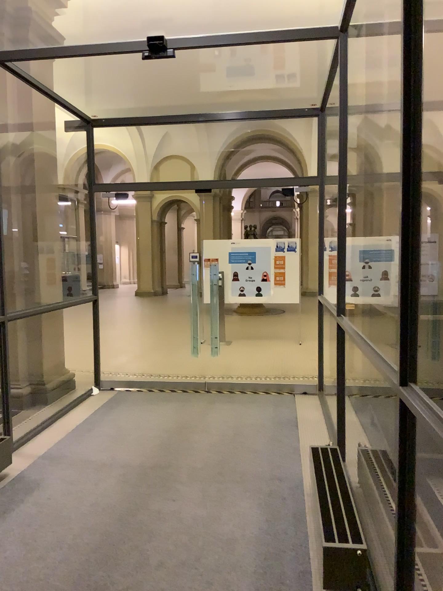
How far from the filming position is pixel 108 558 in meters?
2.60

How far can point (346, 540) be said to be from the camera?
2.30m

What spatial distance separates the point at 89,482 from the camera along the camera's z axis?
11.4 ft

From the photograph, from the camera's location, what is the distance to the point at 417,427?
1.75 meters

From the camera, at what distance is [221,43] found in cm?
371

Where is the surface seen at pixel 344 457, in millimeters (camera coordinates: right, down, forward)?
(793, 1081, 3152)

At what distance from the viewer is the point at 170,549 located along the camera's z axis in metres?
2.68

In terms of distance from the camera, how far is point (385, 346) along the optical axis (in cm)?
236

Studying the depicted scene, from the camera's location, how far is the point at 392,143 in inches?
196

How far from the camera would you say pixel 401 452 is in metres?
1.77

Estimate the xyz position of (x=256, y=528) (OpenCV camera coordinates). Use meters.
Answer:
(0.21, 1.40, 2.86)

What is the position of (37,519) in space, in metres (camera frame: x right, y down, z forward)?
(-1.12, 1.41, 3.00)

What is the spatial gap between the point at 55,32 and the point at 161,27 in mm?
770

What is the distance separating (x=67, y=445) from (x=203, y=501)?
1508mm

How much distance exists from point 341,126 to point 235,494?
2685 millimetres
